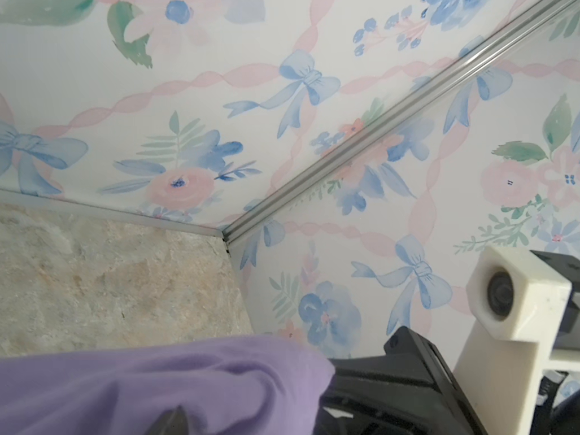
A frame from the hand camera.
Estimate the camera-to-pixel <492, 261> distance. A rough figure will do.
16 cm.
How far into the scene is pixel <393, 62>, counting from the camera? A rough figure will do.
67 cm.
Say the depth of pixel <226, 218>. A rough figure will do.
91 cm.
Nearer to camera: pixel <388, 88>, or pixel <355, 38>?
Pixel <355, 38>.
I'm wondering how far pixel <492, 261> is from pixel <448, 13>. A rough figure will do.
58 cm.
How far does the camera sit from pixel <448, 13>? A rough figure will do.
61 cm.
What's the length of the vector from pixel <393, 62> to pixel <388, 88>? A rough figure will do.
7 cm.
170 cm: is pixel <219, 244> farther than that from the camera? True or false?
False.
